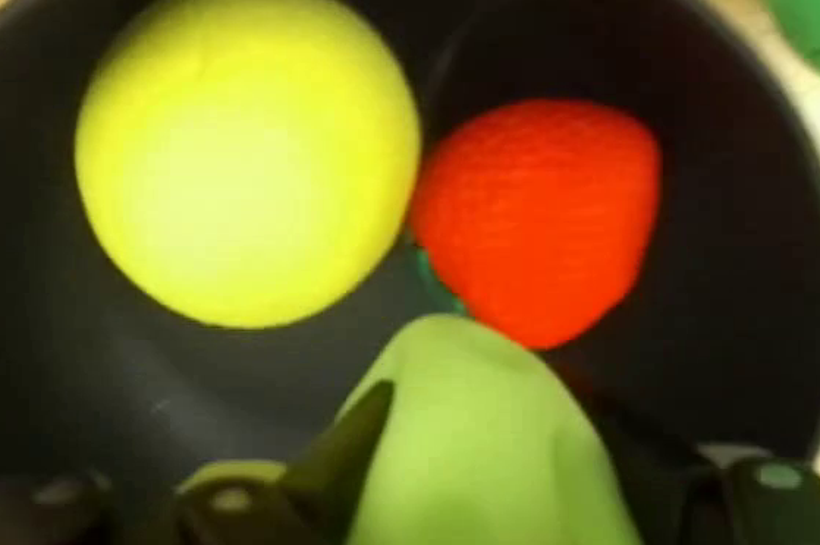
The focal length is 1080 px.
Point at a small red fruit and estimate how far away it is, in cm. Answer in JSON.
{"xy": [542, 223], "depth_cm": 19.0}
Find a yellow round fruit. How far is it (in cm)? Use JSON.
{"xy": [248, 151], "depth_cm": 16.6}
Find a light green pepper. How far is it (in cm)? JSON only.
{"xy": [495, 516], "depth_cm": 12.2}
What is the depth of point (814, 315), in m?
0.18
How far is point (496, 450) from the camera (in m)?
0.13
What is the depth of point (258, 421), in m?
0.26
